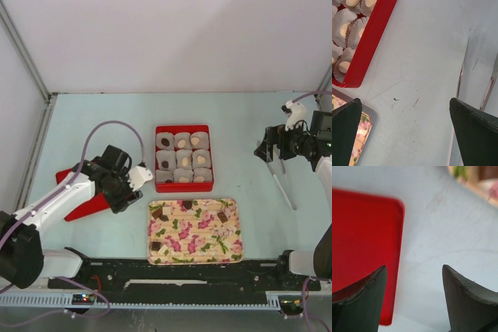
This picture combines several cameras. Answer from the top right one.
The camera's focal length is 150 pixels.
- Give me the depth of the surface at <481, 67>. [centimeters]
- 30.1 cm
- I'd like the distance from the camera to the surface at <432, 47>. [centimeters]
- 32.2 cm
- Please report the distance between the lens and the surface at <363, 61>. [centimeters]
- 31.8 cm
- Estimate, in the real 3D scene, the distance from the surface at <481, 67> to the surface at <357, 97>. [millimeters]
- 279 mm
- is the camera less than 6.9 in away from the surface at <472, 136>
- yes
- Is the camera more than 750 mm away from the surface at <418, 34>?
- no
